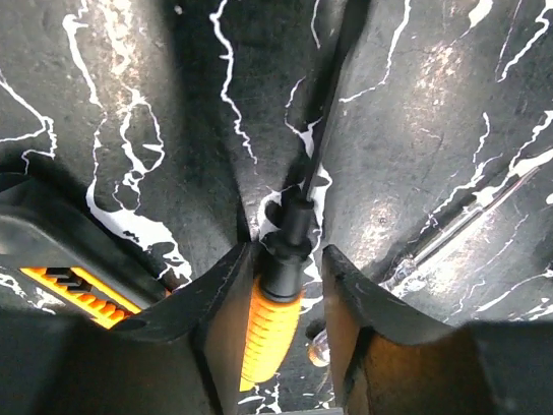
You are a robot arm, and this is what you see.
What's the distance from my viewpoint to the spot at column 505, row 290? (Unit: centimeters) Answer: Its depth is about 19.4 centimeters.
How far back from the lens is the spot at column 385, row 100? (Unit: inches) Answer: 4.5 inches, roughly.
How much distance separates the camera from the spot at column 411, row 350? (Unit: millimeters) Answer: 44 millimeters or so.
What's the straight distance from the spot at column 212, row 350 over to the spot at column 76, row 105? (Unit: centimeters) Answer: About 7.3 centimeters, straight-line.
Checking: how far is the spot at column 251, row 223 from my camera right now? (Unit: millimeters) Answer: I'd say 142 millimeters.
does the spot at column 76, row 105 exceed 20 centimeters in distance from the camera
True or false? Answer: False
